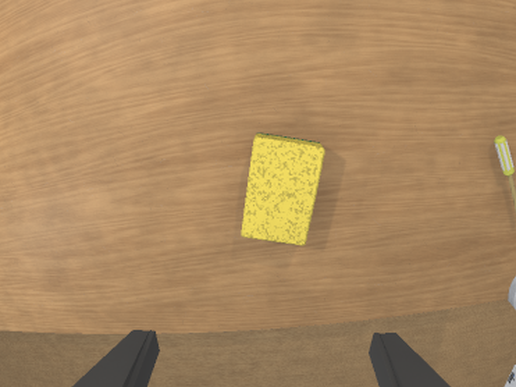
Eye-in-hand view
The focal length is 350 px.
Question: Give the fingertip-relative position of the surface at (77, 32), gripper frame.
Answer: 0.219 m to the left; 0.164 m up; 0.296 m forward

Question: Suppose you drive the end effector forward by 0.2 m. Would you still come up short of the screwdriver?
Answer: Yes

Question: sideways offset the screwdriver vs gripper
Answer: 0.300 m to the right

Question: To line the tool tip up with the surface at (232, 34), do you move up or down in the image?
Answer: Up

